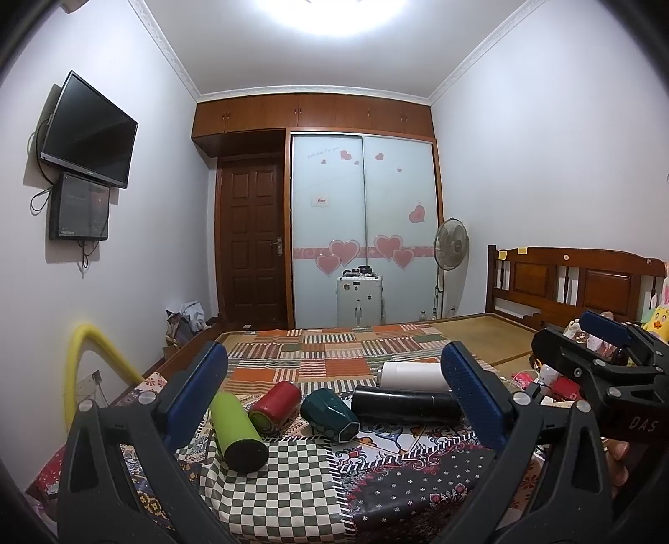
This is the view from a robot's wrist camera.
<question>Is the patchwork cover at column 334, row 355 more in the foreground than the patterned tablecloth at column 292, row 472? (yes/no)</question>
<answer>No.</answer>
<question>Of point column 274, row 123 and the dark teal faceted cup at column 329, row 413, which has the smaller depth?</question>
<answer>dark teal faceted cup at column 329, row 413</answer>
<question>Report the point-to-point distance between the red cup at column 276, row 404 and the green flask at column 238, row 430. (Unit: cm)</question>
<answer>10.7</answer>
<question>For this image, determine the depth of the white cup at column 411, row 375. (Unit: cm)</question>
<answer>43.1</answer>
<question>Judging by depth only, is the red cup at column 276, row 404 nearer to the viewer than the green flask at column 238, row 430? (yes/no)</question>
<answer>No.</answer>
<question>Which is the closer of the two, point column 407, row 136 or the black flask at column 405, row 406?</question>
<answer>black flask at column 405, row 406</answer>
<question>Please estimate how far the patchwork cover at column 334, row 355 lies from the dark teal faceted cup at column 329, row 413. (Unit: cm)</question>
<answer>83.2</answer>
